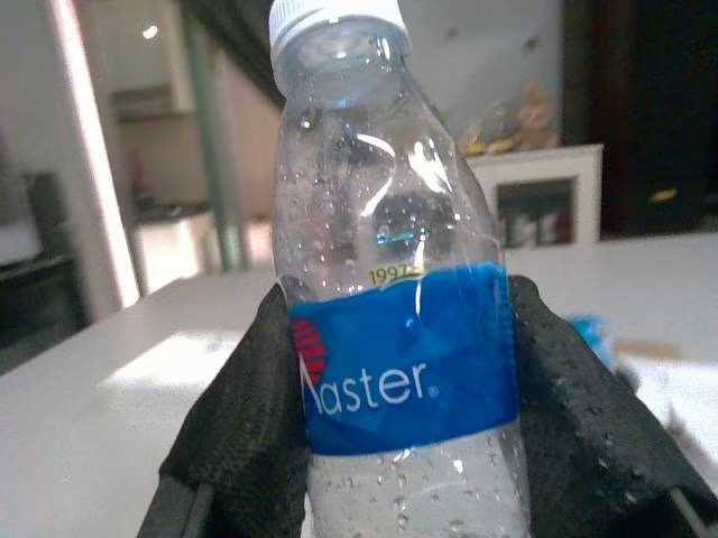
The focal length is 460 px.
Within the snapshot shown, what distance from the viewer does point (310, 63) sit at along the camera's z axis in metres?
0.085

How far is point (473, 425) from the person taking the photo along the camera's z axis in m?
0.069

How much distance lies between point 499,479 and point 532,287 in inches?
1.41

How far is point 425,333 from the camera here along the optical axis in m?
0.068

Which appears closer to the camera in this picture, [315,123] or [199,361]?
[315,123]

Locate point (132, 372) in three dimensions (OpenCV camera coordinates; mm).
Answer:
(-197, 87, 388)

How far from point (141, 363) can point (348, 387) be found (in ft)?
1.285

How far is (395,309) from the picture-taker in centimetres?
6.9

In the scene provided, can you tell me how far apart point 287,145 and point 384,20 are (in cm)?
2.9

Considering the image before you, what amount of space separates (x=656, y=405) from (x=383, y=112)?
0.915ft

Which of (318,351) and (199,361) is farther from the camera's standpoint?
(199,361)

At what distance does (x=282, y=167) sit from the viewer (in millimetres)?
89

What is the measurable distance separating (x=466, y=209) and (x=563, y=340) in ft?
0.090

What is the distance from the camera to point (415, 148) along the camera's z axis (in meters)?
0.084

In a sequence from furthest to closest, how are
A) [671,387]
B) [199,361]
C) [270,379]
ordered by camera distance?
[199,361]
[671,387]
[270,379]

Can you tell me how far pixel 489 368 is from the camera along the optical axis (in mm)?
71

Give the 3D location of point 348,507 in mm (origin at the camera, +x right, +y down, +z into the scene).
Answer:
(-2, 37, 71)

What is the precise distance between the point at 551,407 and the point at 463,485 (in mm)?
18

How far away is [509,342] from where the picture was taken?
3.01 inches

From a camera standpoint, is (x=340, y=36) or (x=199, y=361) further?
(x=199, y=361)

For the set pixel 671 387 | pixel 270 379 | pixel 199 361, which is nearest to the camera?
pixel 270 379

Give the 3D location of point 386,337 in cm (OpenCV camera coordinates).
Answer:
(0.4, 1.0, 6.9)

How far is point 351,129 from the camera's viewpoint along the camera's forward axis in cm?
8.3
